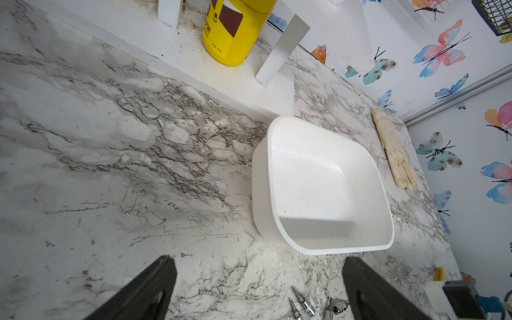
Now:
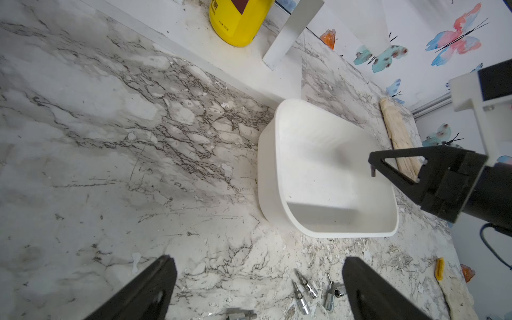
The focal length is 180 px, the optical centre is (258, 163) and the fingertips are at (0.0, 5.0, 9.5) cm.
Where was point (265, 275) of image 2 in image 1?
[261, 294]
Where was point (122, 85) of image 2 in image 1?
[116, 108]
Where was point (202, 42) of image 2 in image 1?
[196, 63]
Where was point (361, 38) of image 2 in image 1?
[346, 59]
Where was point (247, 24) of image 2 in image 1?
[239, 45]
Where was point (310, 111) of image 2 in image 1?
[302, 127]
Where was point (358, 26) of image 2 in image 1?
[344, 47]
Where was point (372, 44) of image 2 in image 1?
[357, 64]
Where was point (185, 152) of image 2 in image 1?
[179, 171]
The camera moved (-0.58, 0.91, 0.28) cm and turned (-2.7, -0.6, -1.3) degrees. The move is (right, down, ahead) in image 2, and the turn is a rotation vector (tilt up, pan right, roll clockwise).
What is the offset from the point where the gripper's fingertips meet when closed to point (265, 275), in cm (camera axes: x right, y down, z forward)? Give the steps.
In image 1: (261, 294)
Lens distortion: small
With the camera's turn undone = (261, 294) rotated by (2.7, 0.6, 1.3) degrees = (260, 282)
Parallax in y = 282 - 275 = 7 px, too small to triangulate
Estimated depth ~ 21.4 cm
Right of the camera ~ 0.9 cm
Down from the camera ~ 12.6 cm
From the fingertips = (right, down, depth) - fingertips = (0.9, 12.6, 21.4) - (0.0, 5.0, 9.5) = (0.9, 7.6, 11.9) cm
If I closed now, would that point be between the fingertips? no
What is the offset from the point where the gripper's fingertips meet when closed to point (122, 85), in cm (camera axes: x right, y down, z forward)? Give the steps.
In image 1: (116, 108)
Lens distortion: small, but non-square pixels can throw off triangulation
Estimated depth ~ 19.1 cm
Right of the camera ~ -14.5 cm
Down from the camera ~ -7.8 cm
From the fingertips = (right, down, depth) - fingertips = (-14.5, -7.8, 19.1) - (0.0, 5.0, 9.5) = (-14.5, -12.8, 9.6) cm
If I closed now, would that point be between the fingertips? no
